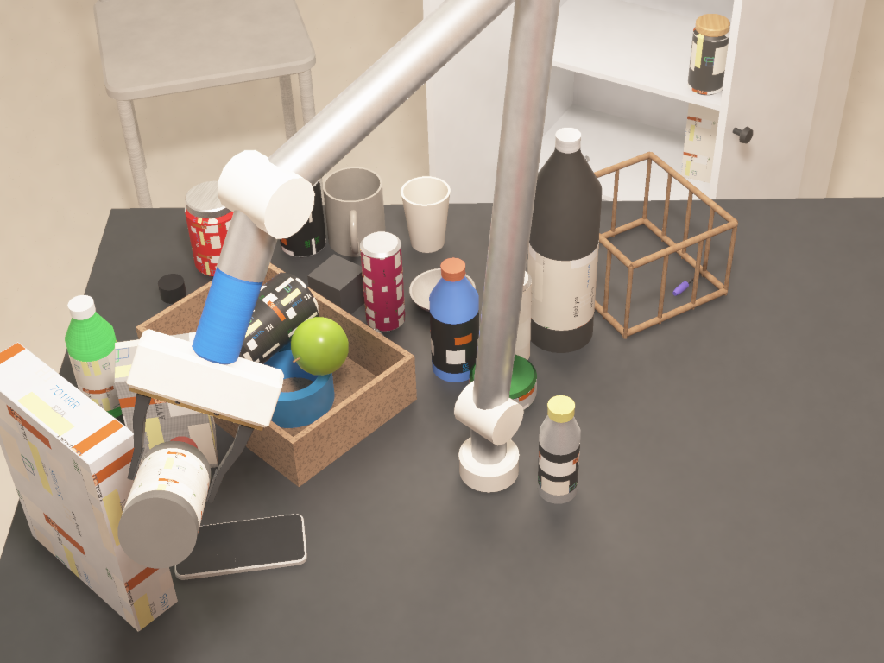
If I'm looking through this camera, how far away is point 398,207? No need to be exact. Roughly 2.0 metres.
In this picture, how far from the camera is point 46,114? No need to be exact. Roughly 3.5 metres.
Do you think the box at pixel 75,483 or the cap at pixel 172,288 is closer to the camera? The box.
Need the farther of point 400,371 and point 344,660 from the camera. Point 400,371.
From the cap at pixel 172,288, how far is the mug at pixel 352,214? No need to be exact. Roughly 0.3 metres.
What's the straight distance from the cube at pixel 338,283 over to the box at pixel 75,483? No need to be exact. Roughly 0.6 metres.
